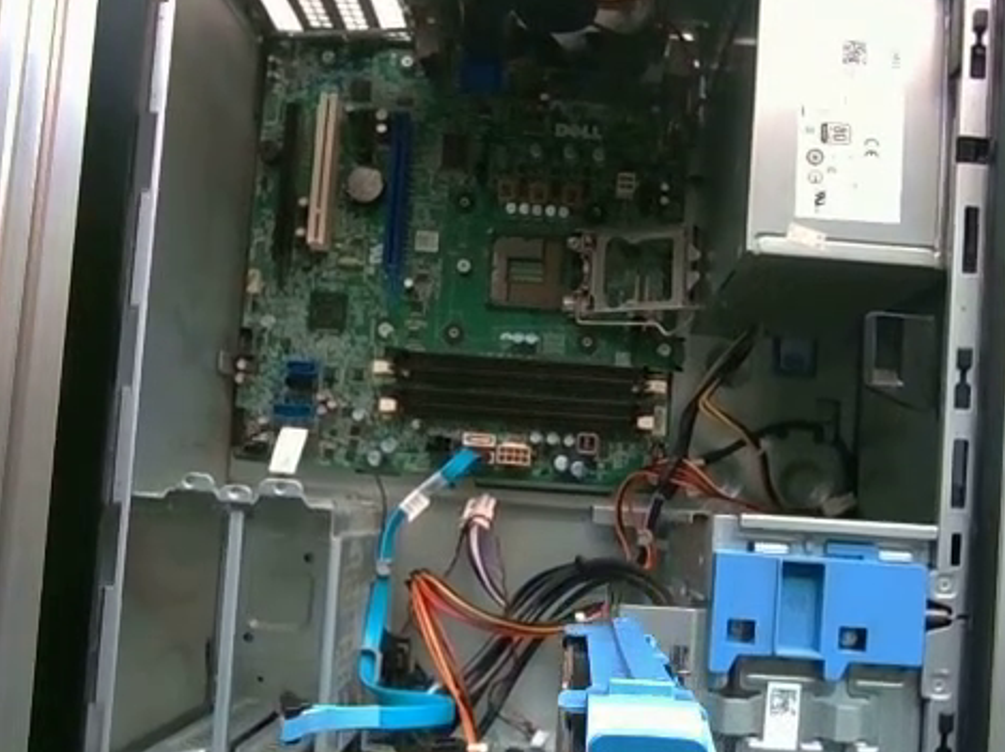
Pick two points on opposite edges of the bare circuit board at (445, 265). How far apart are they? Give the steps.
Real size ~ 24.4 cm
Edge pixels: (251, 244), (687, 293)
Size in pixels = sqrt((687 - 251)**2 + (293 - 244)**2) = 439 px
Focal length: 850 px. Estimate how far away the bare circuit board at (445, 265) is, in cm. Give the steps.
Distance from the camera = focal length * real size / size in pixels = 850 * 24.4 / 439 = 47.2 cm
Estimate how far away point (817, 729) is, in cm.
32.4
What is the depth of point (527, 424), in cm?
46.7
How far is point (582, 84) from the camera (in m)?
0.478
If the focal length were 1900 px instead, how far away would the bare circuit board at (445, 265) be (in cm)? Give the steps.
Distance from the camera = focal length * real size / size in pixels = 1900 * 24.4 / 439 = 105.6 cm
